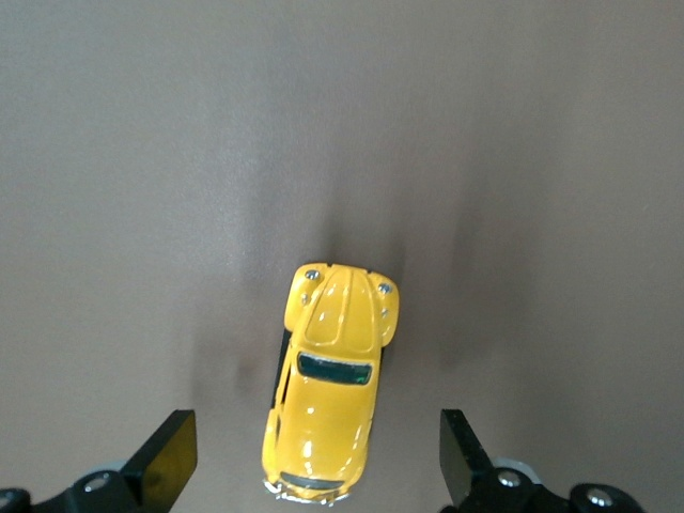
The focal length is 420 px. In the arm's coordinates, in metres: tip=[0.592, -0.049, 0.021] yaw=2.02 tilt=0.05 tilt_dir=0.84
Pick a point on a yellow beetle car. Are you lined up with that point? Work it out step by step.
Yellow beetle car: pixel (330, 395)
Going straight down, the gripper lands at: (319, 417)
Gap right in the picture ≈ 0.004 m
Gap up in the picture ≈ 0.009 m
Picture right, in the arm's axes = (cos(yaw), sin(yaw)) = (cos(2.02), sin(2.02)) = (-0.434, 0.901)
Picture up, in the arm's axes = (-sin(yaw), cos(yaw)) = (-0.901, -0.434)
Move = gap right · picture right + gap up · picture up = 0.004 · (-0.434, 0.901) + 0.009 · (-0.901, -0.434) = (-0.010, 0.000) m
Target = tip + move = (0.592, -0.049) + (-0.010, 0.000) = (0.582, -0.049) m
Length of the move = √((-0.010)² + 0.000²) = 0.010 m
Lined up (within 0.02 m)? 0.010 < 0.02, so yes
